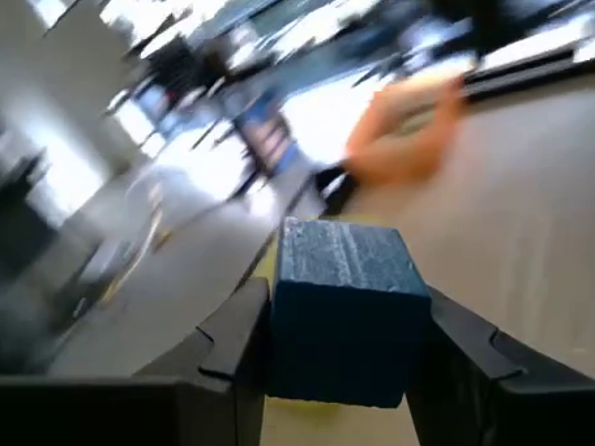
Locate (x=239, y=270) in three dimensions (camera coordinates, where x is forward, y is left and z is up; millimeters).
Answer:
(2291, 319, -260)

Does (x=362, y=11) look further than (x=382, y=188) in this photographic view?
Yes

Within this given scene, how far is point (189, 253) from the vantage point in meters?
2.75

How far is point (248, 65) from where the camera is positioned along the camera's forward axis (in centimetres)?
222.8

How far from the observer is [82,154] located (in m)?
3.69

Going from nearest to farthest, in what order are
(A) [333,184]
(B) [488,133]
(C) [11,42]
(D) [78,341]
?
(B) [488,133] → (A) [333,184] → (D) [78,341] → (C) [11,42]

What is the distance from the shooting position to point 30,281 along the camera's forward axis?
283.3cm

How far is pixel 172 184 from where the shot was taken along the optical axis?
13.276 ft

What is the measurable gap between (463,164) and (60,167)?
3778 millimetres

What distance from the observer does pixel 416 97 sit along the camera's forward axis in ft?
2.12

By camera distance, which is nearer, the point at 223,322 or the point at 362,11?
the point at 223,322

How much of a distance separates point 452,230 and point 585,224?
0.389 feet

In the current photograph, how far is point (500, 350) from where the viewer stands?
6.8cm

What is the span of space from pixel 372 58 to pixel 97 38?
8.181ft

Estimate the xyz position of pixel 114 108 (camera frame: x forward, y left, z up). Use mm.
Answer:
(3877, 1719, 1068)

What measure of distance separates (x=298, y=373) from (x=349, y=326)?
1.5 centimetres

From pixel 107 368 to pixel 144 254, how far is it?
3.536 feet

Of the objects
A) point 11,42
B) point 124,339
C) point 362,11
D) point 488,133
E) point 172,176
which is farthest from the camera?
point 172,176

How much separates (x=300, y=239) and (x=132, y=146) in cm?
430.9

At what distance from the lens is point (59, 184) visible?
11.482 ft

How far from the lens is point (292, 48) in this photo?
81.39 inches

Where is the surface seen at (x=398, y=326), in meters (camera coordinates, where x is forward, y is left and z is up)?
(0.079, -0.019, -0.019)

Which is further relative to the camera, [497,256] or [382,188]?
[382,188]
